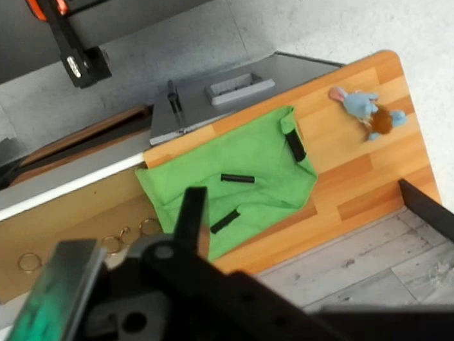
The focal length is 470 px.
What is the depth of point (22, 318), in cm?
9.0
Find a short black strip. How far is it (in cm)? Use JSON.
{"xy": [231, 215], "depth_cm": 67.8}
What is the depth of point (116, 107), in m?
1.204
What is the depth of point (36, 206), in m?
0.743
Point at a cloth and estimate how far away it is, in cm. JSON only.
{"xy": [249, 152], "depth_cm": 66.9}
